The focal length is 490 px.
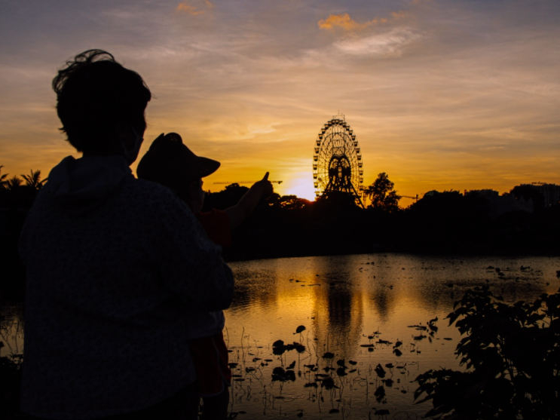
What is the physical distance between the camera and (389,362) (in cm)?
726

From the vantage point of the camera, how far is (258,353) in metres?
7.89

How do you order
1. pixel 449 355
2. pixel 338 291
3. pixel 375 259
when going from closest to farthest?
pixel 449 355
pixel 338 291
pixel 375 259

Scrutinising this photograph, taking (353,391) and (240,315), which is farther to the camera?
(240,315)

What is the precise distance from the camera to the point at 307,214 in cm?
4506

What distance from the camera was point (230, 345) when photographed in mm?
8340

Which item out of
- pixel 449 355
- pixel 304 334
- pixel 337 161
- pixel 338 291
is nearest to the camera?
pixel 449 355

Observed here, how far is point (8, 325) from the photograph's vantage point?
30.4 ft

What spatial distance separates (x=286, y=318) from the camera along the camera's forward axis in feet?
36.9

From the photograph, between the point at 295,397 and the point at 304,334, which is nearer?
the point at 295,397

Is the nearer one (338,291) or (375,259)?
(338,291)

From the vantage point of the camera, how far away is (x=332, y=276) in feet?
67.6

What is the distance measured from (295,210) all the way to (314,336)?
115 ft

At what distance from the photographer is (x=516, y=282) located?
55.4ft

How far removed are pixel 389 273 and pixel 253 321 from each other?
39.5 feet

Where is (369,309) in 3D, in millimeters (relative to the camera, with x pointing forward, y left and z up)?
(12231, -2256, -2501)

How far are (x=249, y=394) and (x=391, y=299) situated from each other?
27.7 feet

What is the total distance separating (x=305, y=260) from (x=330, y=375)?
23.6 m

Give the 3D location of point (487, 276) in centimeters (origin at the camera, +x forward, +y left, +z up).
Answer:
(1928, -828, -265)

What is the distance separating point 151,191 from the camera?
3.42ft

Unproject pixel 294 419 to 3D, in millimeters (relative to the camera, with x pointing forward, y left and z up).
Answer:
(5318, -158, -2276)

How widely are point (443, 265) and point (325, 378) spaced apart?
2004 centimetres

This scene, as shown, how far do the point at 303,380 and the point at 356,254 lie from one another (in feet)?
99.9
